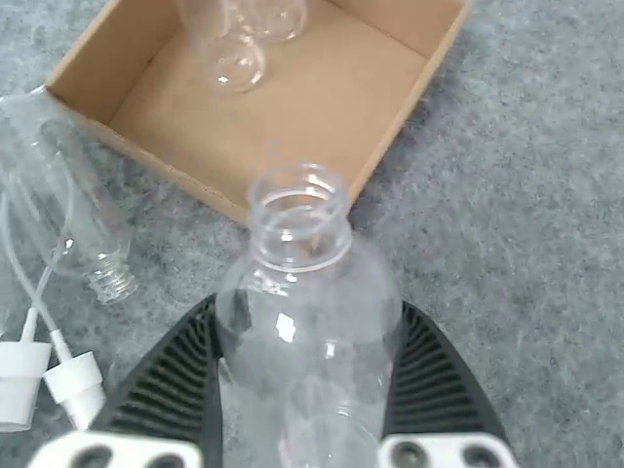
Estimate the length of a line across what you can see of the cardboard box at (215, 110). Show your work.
Actual span ≈ 17.7 cm
Edge pixels: (74, 110), (410, 110)
Span in pixels = 410 − 74 = 336 px
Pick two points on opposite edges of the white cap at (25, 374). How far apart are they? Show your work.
Actual span ≈ 4.3 cm
Edge pixels: (25, 341), (25, 430)
Span in pixels = 430 − 341 = 89 px
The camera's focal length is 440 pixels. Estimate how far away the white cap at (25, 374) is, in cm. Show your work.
Distance from the camera = focal length × actual span / span in pixels = 440 × 4.3 / 89 = 21.3 cm
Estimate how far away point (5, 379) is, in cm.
20.9
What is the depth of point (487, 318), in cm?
25.6
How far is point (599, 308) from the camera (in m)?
0.261
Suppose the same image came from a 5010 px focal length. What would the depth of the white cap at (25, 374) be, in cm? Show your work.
Distance from the camera = focal length × actual span / span in pixels = 5010 × 4.3 / 89 = 242.1 cm
